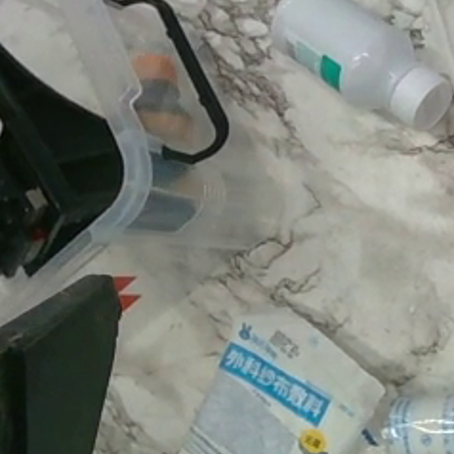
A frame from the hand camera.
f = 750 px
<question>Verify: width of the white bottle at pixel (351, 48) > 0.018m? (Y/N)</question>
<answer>Y.</answer>
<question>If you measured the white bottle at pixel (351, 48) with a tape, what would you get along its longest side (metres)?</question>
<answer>About 0.105m.</answer>
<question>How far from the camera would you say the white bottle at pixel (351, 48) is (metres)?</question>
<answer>About 0.368m.</answer>
